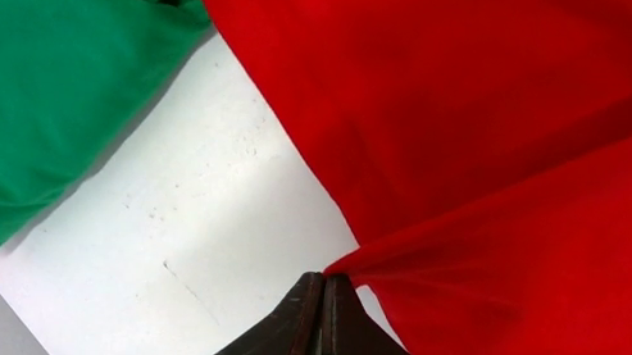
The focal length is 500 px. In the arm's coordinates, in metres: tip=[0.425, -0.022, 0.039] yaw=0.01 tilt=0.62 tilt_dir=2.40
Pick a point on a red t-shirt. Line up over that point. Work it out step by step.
Red t-shirt: at (546, 107)
Going straight down, the gripper lands at: (362, 248)
Error right in the picture ≈ 0.050 m
Error up in the picture ≈ 0.052 m
Picture right, in the arm's axes = (cos(yaw), sin(yaw)) = (cos(0.01), sin(0.01)) = (1.000, 0.010)
Picture up, in the arm's axes = (-sin(yaw), cos(yaw)) = (-0.010, 1.000)
Move = error right × picture right + error up × picture up = 0.050 × (1.000, 0.010) + 0.052 × (-0.010, 1.000) = (0.049, 0.052) m
Goal = tip + move = (0.425, -0.022) + (0.049, 0.052) = (0.474, 0.030) m
Length of the move = √(0.049² + 0.052²) = 0.071 m
Lined up to begin with (within 0.02 m)? 0.071 ≥ 0.02, so no
